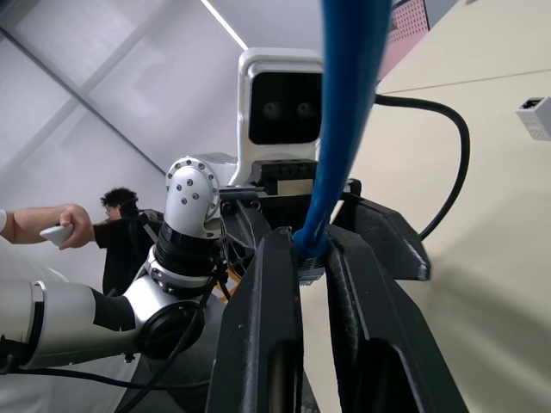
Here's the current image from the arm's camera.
**Question:** Of the spot at (313,204) and the spot at (492,303), which has the smaller depth? Tell me briefly.
**Answer:** Should be the spot at (313,204).

**Question:** Which one is deeper in the image, the spot at (362,252) or the spot at (402,237)? Tell me briefly.
**Answer:** The farther one is the spot at (402,237).

**Question:** Which is more close to camera, the spot at (402,296) or the spot at (98,300)? Tell me briefly.
**Answer:** Looks like the spot at (402,296).

**Question:** Is the spot at (535,105) at less than 0.1 m from the camera? Answer yes or no.
**Answer:** no

**Question:** Tell me the distance between the spot at (402,237) and the spot at (98,300). Tell me briefly.
**Answer:** Around 0.270 m.

**Question:** Judging from the image, how far is the spot at (535,105) from the spot at (313,204)? Tell me briefly.
**Answer:** About 0.278 m.

